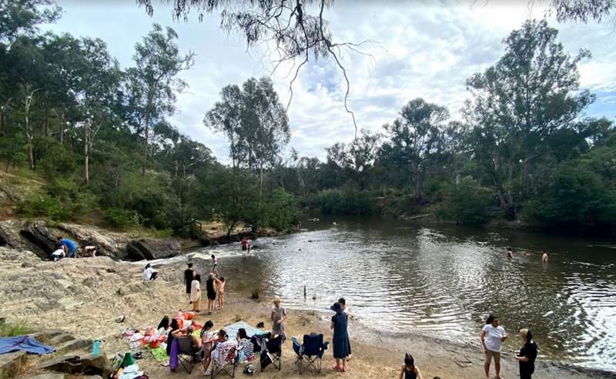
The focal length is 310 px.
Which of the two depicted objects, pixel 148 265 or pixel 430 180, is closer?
pixel 148 265

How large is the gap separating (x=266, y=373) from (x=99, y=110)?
32.9 metres

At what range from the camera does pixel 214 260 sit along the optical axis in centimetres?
1766

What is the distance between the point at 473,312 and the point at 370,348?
515cm

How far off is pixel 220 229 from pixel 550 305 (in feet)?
98.2

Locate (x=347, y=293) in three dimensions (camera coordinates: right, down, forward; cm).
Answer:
(182, 479, 1424)

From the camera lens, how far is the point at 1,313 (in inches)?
349

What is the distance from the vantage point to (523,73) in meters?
38.5

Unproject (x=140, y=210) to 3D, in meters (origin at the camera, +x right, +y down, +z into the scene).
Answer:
(-15.54, 1.96, 28.78)

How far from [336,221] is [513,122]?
101ft

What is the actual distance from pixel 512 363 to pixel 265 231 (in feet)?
102

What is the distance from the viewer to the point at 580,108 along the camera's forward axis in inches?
1484

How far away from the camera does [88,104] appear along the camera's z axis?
3003 centimetres

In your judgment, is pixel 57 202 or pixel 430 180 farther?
pixel 430 180

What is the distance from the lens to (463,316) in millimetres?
11258

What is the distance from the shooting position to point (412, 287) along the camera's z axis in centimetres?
1496

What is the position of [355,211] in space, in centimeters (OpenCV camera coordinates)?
(1091, 505, 7144)

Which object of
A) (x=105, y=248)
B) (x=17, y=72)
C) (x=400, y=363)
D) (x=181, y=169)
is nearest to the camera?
(x=400, y=363)

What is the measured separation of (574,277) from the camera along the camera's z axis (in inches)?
616

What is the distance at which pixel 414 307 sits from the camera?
12305 millimetres

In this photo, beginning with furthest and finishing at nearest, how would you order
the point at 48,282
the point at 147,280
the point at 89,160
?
1. the point at 89,160
2. the point at 147,280
3. the point at 48,282

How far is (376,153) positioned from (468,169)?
2788 cm

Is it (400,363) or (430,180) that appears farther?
(430,180)
